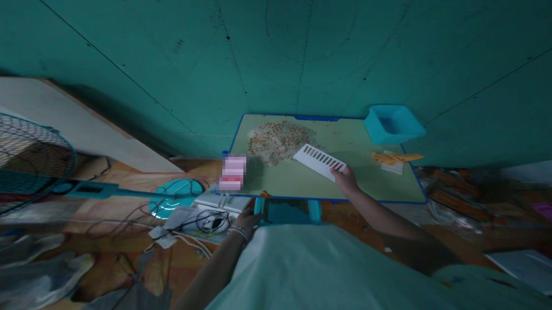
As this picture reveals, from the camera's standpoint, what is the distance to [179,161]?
1317 millimetres

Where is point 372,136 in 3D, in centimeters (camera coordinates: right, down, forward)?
(36.6, -9.4, 54.9)

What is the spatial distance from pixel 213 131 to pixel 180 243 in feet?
2.79

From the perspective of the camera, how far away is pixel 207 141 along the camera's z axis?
102.4 centimetres

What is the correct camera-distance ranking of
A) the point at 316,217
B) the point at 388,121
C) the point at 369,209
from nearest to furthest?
the point at 369,209, the point at 316,217, the point at 388,121

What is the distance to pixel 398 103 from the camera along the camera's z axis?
500mm

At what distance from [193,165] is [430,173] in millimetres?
1820

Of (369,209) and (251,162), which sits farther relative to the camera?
(251,162)

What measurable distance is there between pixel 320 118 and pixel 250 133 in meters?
0.30

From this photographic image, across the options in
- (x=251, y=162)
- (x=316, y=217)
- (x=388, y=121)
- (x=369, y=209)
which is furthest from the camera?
(x=388, y=121)

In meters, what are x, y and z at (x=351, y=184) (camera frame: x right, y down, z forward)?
(0.187, 0.094, 0.371)

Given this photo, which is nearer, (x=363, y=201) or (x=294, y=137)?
(x=363, y=201)

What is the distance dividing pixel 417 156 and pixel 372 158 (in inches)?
5.45

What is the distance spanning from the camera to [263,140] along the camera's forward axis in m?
0.55

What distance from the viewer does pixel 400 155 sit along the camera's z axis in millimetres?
480

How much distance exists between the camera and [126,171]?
129.9 cm

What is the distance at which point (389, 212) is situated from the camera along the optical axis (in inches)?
12.35

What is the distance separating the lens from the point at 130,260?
3.179ft

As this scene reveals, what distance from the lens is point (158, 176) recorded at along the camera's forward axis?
1.29 m

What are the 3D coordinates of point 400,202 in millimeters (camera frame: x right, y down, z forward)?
(360, 181, 428)

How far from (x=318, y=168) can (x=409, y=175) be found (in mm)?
299

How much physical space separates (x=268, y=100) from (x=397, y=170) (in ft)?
1.85

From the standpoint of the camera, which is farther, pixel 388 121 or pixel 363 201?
pixel 388 121
